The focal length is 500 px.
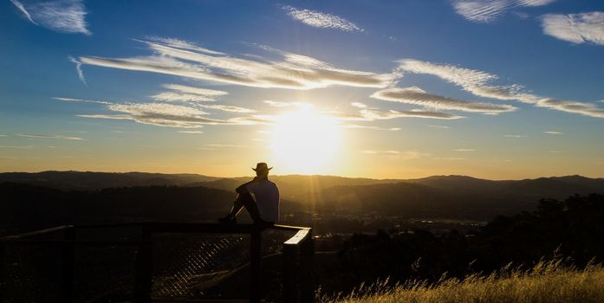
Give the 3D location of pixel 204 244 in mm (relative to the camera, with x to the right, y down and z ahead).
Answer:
(-1727, 1658, 8969)

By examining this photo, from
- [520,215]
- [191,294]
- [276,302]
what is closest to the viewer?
[276,302]

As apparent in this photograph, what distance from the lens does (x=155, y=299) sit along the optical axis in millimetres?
7660

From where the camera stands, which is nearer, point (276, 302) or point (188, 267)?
point (276, 302)

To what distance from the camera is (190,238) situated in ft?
25.2

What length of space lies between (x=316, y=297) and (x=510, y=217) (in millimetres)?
41118

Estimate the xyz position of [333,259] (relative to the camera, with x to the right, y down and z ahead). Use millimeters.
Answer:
(3505, 12121, 56625)

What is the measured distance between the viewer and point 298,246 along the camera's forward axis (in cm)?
451

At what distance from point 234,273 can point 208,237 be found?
49.4 m

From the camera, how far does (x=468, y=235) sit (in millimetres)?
52812

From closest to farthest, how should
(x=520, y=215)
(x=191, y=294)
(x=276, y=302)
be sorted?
(x=276, y=302) → (x=191, y=294) → (x=520, y=215)

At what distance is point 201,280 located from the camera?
61.0 metres

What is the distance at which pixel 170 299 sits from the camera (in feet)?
24.9

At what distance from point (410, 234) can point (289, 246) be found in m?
40.2

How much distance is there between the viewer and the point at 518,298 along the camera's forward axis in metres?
8.42

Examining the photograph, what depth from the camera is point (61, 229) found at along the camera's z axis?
6.82 metres

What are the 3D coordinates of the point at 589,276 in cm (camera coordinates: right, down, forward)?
(601, 261, 1052)

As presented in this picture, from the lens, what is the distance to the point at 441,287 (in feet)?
32.8

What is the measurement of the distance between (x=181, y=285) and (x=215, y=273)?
57.4 meters

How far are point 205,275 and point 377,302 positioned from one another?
58.7 metres

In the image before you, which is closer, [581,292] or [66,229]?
[66,229]

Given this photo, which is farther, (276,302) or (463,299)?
(463,299)

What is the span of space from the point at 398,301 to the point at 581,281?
340 centimetres
